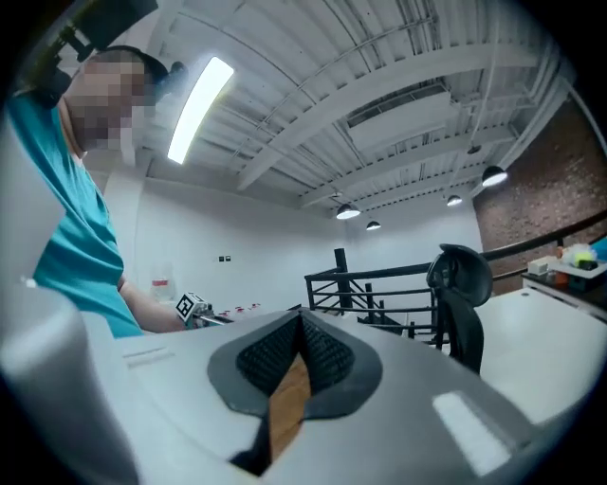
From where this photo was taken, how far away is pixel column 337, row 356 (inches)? Approx. 2.4 in
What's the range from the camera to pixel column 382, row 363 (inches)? Approx. 1.8 in
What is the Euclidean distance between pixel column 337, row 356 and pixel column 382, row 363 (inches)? Approx. 1.0 in
